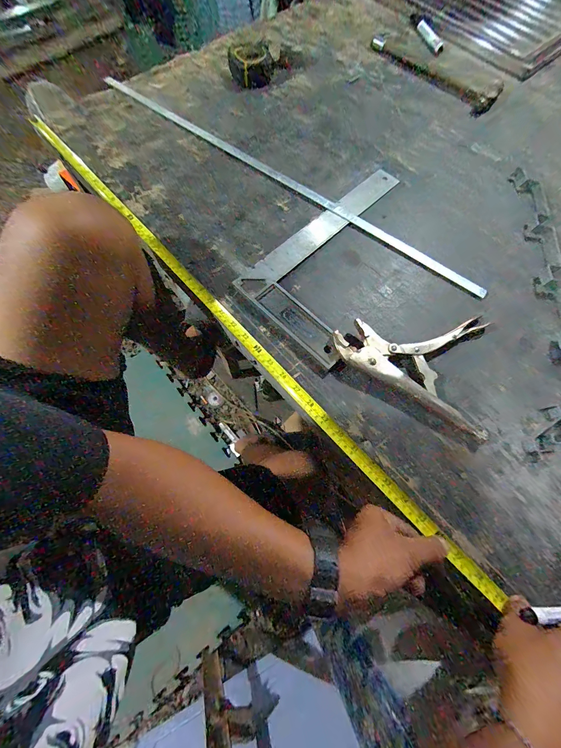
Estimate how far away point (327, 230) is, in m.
0.456
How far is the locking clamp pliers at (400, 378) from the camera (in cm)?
38.1
